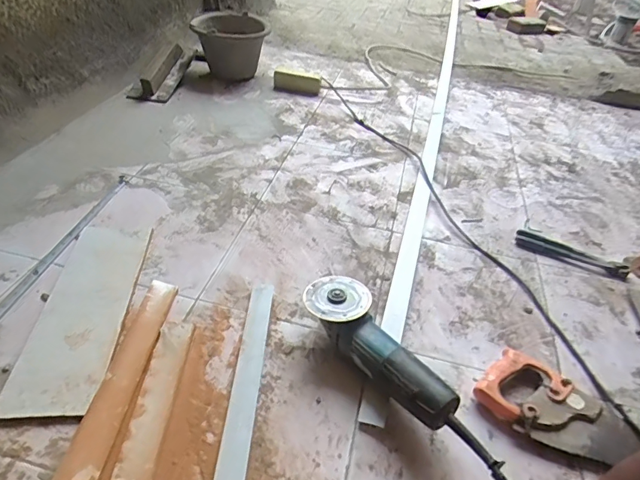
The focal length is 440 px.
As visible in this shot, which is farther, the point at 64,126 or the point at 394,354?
the point at 64,126

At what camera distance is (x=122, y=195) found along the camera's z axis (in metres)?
0.959

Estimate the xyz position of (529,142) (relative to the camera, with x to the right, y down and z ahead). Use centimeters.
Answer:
(63.7, -29.5, 134.3)

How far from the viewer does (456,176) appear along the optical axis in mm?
1158

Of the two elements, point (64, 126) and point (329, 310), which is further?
point (64, 126)

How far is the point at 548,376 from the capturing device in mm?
669

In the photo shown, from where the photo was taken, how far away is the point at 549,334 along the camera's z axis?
2.525 ft

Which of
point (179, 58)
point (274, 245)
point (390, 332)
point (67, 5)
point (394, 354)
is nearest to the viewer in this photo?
point (394, 354)

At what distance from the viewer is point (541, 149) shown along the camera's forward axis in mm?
1314

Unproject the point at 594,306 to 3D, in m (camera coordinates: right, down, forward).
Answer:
(0.514, 0.124, 0.828)

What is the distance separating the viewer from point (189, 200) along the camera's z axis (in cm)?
96.9

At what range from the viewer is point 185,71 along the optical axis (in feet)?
4.837

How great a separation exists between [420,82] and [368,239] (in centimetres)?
98.4

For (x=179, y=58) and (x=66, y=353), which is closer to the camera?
(x=66, y=353)

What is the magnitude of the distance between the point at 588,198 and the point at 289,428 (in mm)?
961

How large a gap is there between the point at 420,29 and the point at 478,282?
5.507 ft

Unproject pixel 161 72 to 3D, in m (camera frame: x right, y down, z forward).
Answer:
(-0.490, -0.516, 1.364)

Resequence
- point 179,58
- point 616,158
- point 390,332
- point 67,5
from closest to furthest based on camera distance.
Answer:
point 390,332
point 67,5
point 616,158
point 179,58

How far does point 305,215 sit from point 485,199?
454mm

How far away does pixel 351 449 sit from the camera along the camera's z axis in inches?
23.13

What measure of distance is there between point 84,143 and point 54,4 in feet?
1.055

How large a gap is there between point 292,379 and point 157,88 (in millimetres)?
1046

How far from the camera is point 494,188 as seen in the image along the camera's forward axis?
3.699 feet
